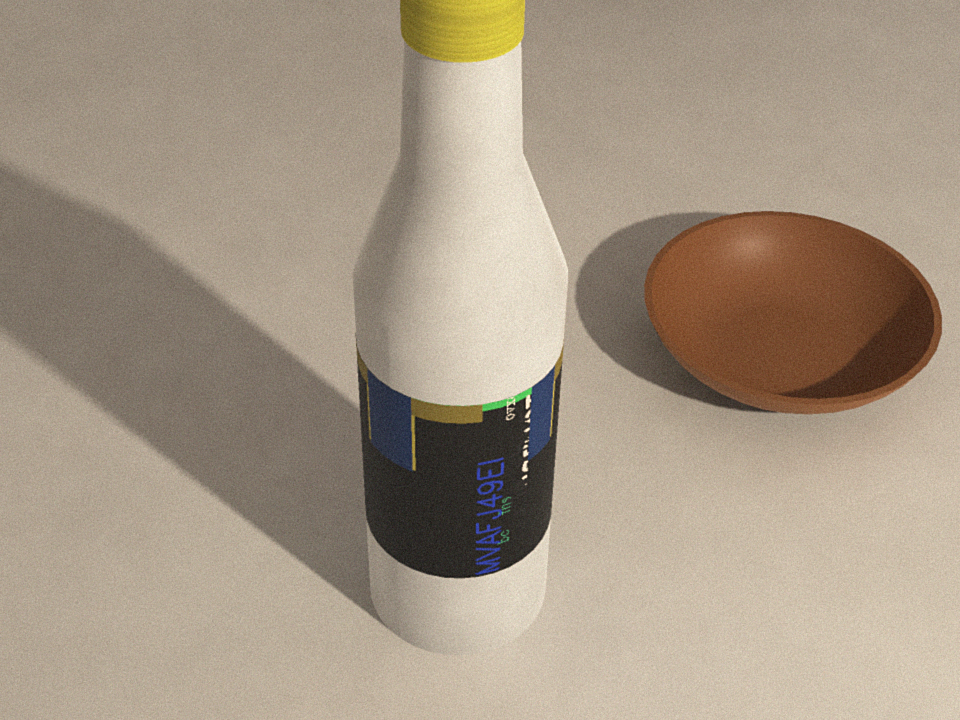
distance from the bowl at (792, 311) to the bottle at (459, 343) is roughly 0.254 m
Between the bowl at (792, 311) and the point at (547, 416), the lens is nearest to the point at (547, 416).
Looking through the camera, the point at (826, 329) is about 0.597 m away.
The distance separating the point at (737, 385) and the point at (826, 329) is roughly 0.078 m.
